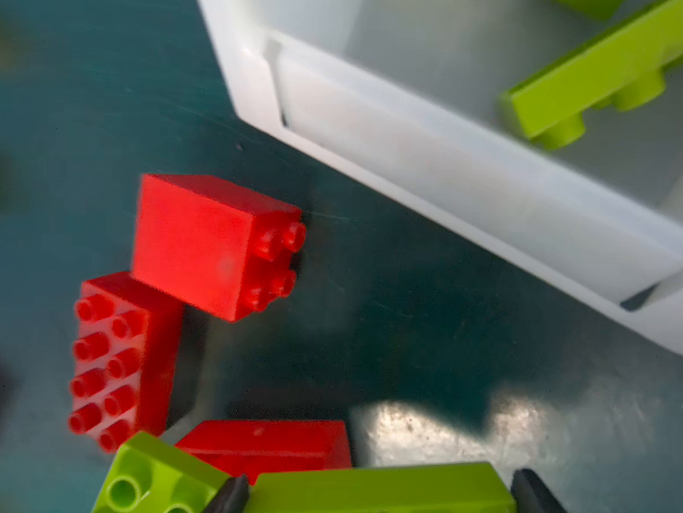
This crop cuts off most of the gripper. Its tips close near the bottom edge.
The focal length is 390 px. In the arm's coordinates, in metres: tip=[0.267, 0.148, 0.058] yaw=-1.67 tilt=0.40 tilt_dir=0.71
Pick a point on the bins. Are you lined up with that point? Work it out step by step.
Bins: at (466, 196)
Spot straight below the gripper: (359, 495)
Error right in the image ≈ 0.021 m
Error up in the image ≈ 0.067 m
Image right, in the arm's axes = (cos(yaw), sin(yaw)) = (cos(-1.67), sin(-1.67)) = (-0.099, -0.995)
Image up, in the arm's axes = (-sin(yaw), cos(yaw)) = (0.995, -0.099)
Move = error right × image right + error up × image up = 0.021 × (-0.099, -0.995) + 0.067 × (0.995, -0.099) = (0.065, -0.028) m
Target = tip + move = (0.267, 0.148) + (0.065, -0.028) = (0.332, 0.120) m
Length of the move = √(0.065² + (-0.028)²) = 0.071 m
Lined up (within 0.02 m)? 0.071 ≥ 0.02, so no
